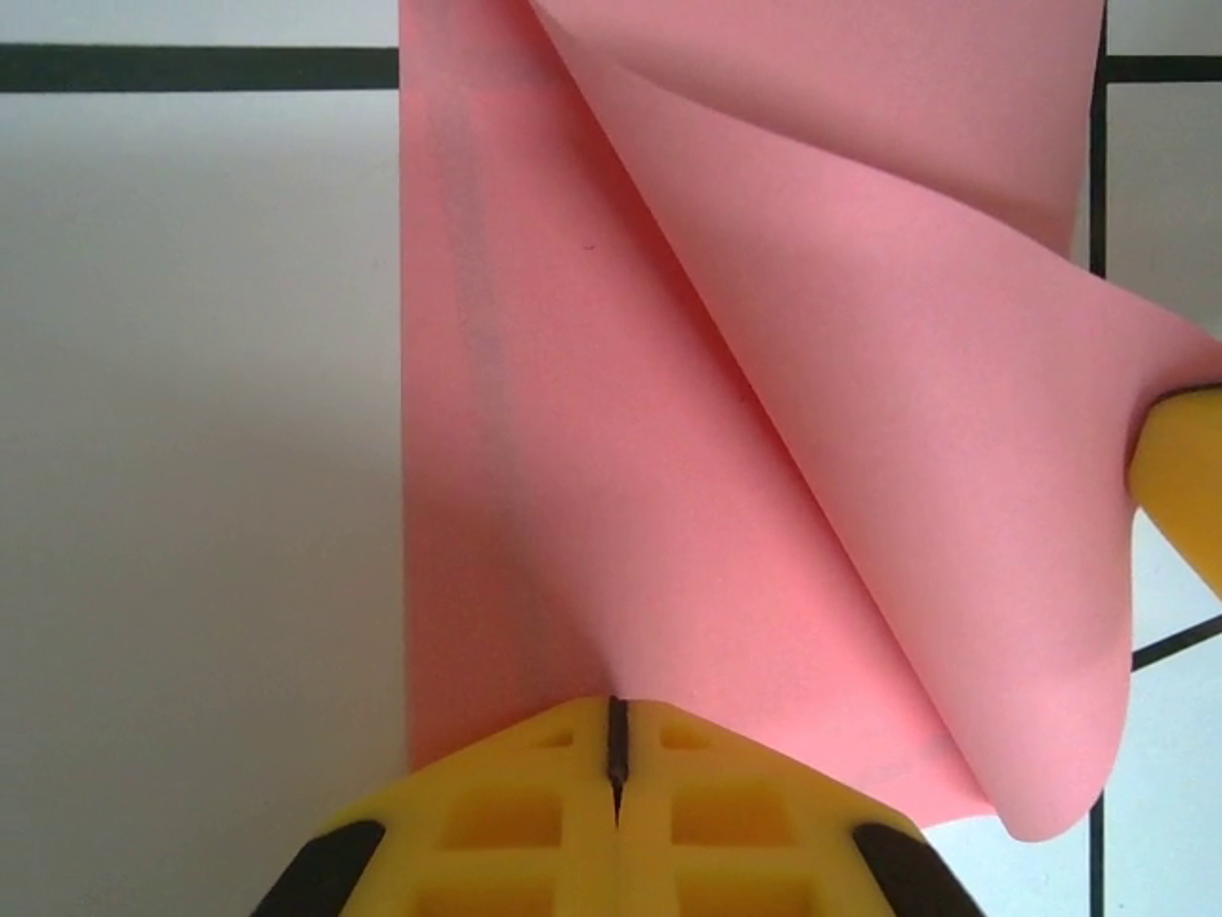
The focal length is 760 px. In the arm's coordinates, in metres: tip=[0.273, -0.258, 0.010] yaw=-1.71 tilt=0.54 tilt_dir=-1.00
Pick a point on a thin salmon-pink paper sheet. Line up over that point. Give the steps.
Thin salmon-pink paper sheet: pixel (778, 402)
Spot straight below the gripper: (611, 730)
Gap right in the picture ≈ 0.016 m
Gap up in the picture ≈ 0.042 m
Picture right, in the arm's axes = (cos(yaw), sin(yaw)) = (cos(-1.71), sin(-1.71)) = (-0.139, -0.990)
Picture up, in the arm's axes = (-sin(yaw), cos(yaw)) = (0.990, -0.139)
Move = gap right × picture right + gap up × picture up = 0.016 × (-0.139, -0.990) + 0.042 × (0.990, -0.139) = (0.039, -0.022) m
New position = tip + move = (0.273, -0.258) + (0.039, -0.022) = (0.312, -0.280) m
Length of the move = √(0.039² + (-0.022)²) = 0.045 m
Lined up before moving (within 0.02 m)? 0.045 ≥ 0.02, so no
